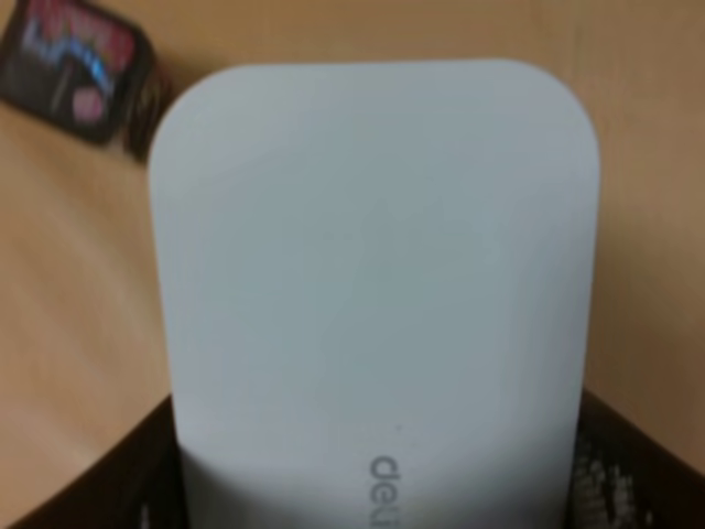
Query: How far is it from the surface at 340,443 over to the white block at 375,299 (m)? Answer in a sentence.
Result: In the real scene, the surface at 340,443 and the white block at 375,299 are separated by 0.023 metres, point to point.
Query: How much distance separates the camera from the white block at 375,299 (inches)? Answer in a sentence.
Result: The white block at 375,299 lies at roughly 3.8 inches from the camera.
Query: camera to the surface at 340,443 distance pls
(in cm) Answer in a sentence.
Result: Along the camera's viewing axis, the surface at 340,443 is 10.1 centimetres out.
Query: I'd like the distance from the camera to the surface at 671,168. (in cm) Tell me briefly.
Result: The depth of the surface at 671,168 is 34.4 centimetres.
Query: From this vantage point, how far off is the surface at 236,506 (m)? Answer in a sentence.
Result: Relative to the camera, the surface at 236,506 sits at a depth of 0.103 metres.
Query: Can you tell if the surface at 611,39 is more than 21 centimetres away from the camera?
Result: yes
